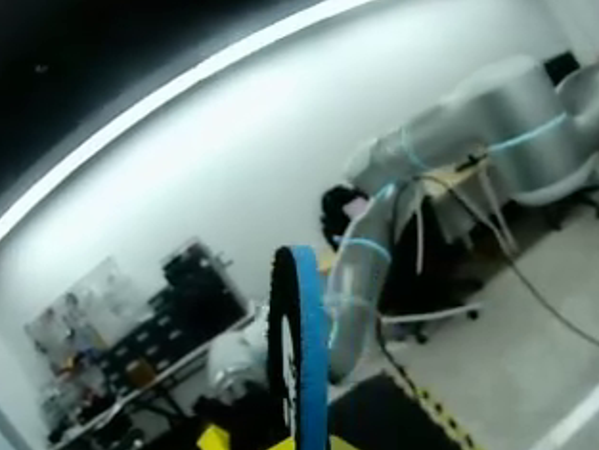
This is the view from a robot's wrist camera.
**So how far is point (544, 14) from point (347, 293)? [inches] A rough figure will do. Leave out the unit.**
194

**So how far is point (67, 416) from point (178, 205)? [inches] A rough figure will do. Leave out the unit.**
85

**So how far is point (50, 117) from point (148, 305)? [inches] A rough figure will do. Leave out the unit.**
69

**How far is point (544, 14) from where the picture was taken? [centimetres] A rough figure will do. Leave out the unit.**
370

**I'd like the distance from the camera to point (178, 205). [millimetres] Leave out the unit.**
3284

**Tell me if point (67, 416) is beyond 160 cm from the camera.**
yes

